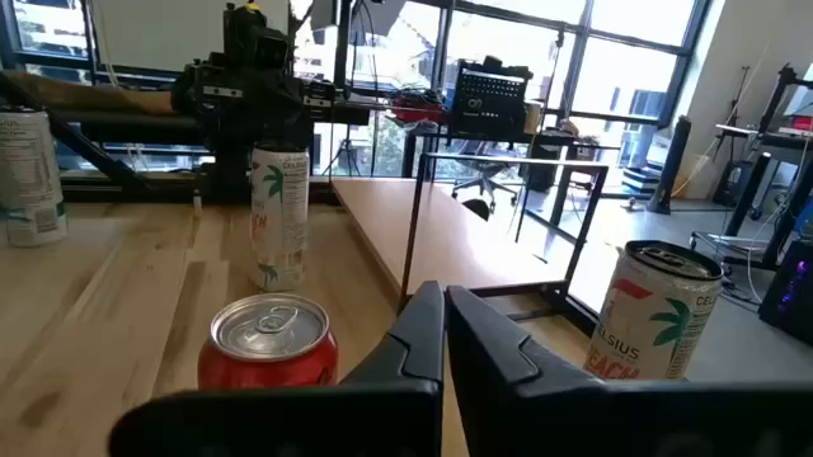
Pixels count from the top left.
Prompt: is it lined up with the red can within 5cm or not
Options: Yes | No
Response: No

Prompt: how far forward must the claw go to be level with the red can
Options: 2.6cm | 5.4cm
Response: 5.4cm

